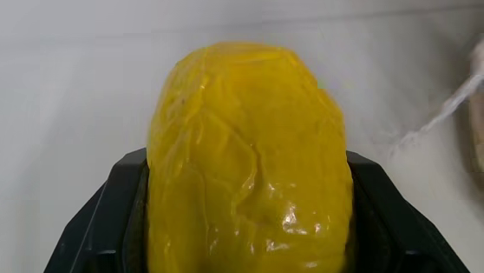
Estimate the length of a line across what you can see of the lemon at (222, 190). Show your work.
Actual size ≈ 4.1 cm
Edge pixels: (148, 190), (351, 190)
Size in pixels = 351 − 148 = 203 px
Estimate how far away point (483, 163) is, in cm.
13.4
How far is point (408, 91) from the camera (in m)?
0.160
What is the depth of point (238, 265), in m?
0.058
